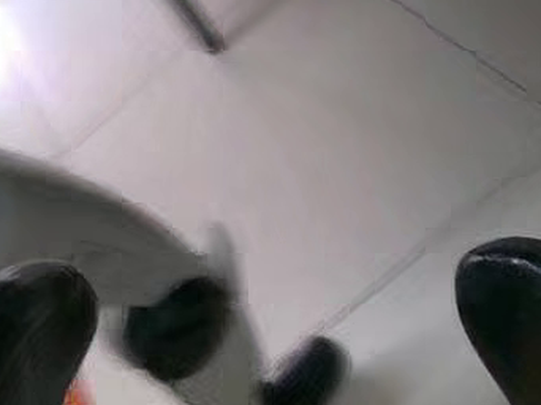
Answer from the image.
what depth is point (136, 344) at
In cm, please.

Approx. 41cm.

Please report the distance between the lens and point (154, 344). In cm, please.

Approx. 41cm.

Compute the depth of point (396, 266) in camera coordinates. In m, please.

Approx. 0.76m.

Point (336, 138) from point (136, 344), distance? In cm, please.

Approx. 50cm.

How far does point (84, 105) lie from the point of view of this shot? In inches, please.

Approx. 40in.

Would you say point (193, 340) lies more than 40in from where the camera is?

No.

